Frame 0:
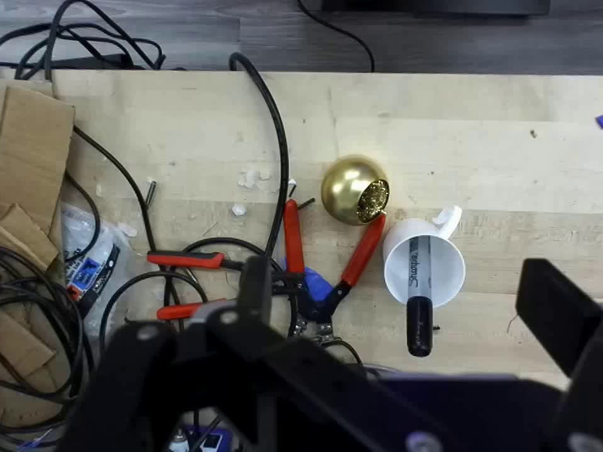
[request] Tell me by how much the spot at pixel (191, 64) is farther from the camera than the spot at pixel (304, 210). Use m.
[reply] Around 0.84 metres deeper.
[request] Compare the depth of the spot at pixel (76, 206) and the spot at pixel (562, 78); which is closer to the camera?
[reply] Going with the spot at pixel (562, 78).
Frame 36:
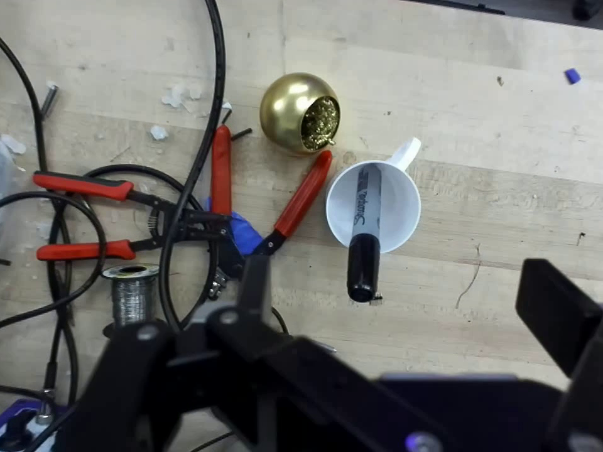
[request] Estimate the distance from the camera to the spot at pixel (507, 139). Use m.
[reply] Roughly 0.43 metres.
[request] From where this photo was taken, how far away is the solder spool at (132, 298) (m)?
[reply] 0.41 metres or so.
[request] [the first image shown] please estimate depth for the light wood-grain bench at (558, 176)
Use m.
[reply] 0.47 metres.
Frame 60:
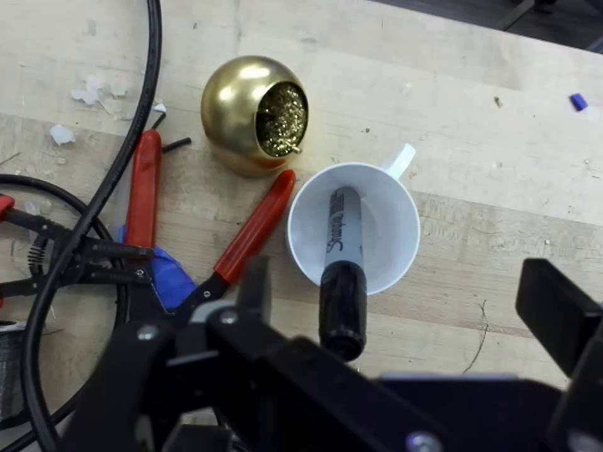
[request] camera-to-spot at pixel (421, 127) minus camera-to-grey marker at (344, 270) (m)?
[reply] The spot at pixel (421, 127) is farther by 0.12 metres.
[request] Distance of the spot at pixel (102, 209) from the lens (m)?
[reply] It's roughly 0.31 metres from the lens.
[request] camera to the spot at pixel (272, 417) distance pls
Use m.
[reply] The spot at pixel (272, 417) sits about 0.10 metres away.
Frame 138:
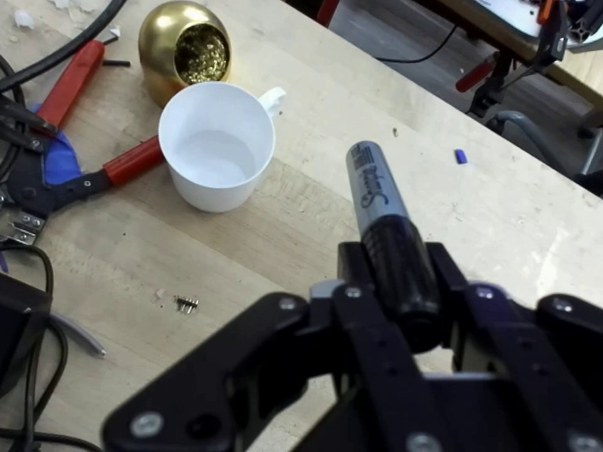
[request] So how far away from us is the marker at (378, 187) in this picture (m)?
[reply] Maybe 0.19 metres.
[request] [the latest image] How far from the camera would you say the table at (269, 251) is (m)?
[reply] Maybe 0.37 metres.
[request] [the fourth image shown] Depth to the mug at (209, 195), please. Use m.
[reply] Its depth is about 0.31 metres.
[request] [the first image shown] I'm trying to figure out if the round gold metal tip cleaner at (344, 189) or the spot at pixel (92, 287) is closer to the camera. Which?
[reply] The round gold metal tip cleaner at (344, 189) is nearer the lens.
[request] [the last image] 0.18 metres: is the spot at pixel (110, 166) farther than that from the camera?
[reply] Yes
